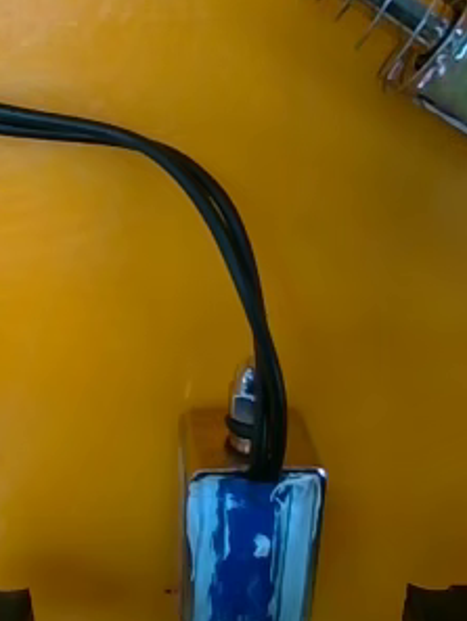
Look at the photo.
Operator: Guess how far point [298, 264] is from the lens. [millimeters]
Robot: It's roughly 100 mm from the lens.
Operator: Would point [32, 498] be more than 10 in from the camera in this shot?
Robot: no
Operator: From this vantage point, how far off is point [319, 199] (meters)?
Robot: That's 0.097 m.
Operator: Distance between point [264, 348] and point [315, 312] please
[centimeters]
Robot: About 1.3 cm apart.
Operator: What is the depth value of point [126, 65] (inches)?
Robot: Approximately 3.5 in.
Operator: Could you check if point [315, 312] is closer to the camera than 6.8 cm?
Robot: no
